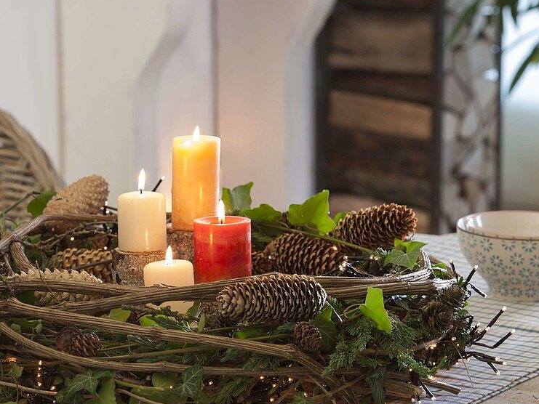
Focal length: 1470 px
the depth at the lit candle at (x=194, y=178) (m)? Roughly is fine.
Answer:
1.5 meters
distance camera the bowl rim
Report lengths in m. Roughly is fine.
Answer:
1.7 meters
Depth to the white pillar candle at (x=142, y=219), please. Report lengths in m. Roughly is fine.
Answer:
1.5 meters
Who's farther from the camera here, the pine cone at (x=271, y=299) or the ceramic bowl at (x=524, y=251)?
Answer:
the ceramic bowl
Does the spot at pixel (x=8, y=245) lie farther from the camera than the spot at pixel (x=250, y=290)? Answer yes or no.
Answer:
yes
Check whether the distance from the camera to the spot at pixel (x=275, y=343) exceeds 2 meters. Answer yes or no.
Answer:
no
